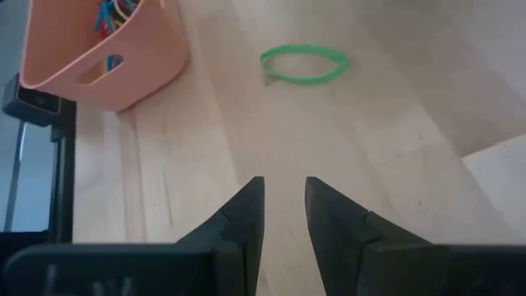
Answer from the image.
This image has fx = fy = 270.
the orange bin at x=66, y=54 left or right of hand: Left
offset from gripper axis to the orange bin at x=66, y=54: 0.225 meters left and 0.048 meters up
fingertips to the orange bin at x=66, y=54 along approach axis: 0.210 meters
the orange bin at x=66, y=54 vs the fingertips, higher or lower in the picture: Higher
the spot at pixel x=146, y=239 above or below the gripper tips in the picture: Below
